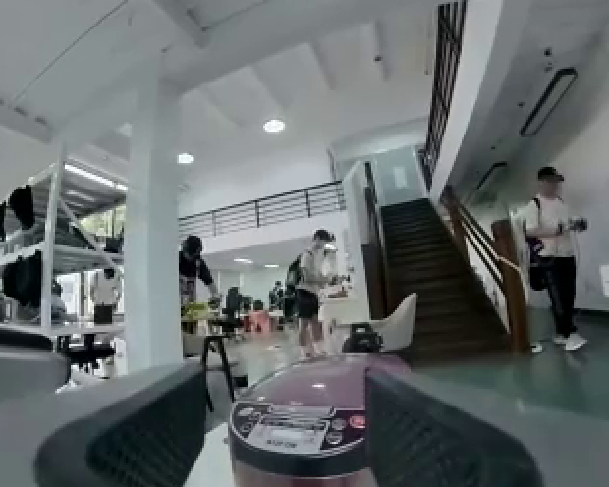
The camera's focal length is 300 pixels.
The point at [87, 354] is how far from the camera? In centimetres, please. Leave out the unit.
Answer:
234.6
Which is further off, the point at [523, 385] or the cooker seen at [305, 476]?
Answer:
point at [523, 385]
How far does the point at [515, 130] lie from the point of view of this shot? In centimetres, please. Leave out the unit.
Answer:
318.2
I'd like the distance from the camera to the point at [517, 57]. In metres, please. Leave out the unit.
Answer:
2.027
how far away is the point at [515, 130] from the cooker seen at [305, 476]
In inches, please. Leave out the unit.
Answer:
169.1
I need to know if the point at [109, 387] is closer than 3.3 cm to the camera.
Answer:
No.
